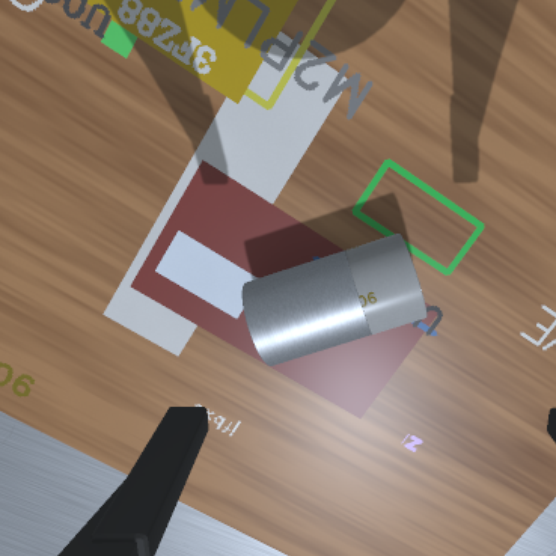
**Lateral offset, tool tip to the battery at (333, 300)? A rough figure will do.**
Left by 1 cm.

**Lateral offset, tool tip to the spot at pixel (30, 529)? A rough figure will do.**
Left by 15 cm.

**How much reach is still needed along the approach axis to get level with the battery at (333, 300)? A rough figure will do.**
5 cm.

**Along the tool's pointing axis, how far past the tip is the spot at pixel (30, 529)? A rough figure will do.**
8 cm.

